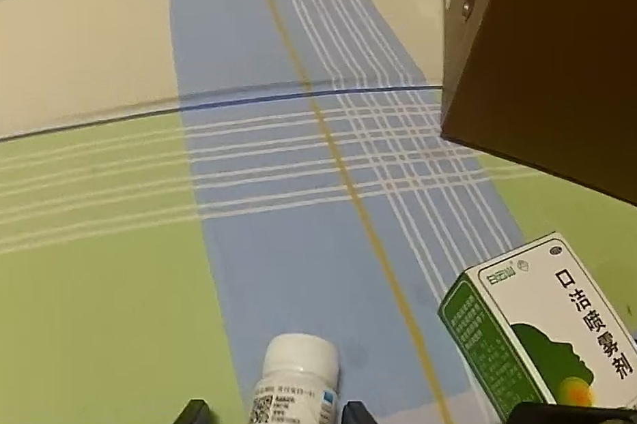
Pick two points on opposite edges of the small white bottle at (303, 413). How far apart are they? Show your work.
True size ~ 2.6 cm
Endpoints: (250, 407), (334, 418)
Size in the image = sqrt((334 - 250)**2 + (418 - 407)**2) = 85 px
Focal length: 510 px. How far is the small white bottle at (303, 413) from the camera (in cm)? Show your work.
Distance from the camera = focal length * true size / size in the image = 510 * 2.6 / 85 = 15.6 cm
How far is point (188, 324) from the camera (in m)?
0.190
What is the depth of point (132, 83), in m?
0.259
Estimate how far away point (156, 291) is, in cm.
19.6
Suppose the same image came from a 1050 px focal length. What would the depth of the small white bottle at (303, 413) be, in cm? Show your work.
Distance from the camera = focal length * true size / size in the image = 1050 * 2.6 / 85 = 32.1 cm
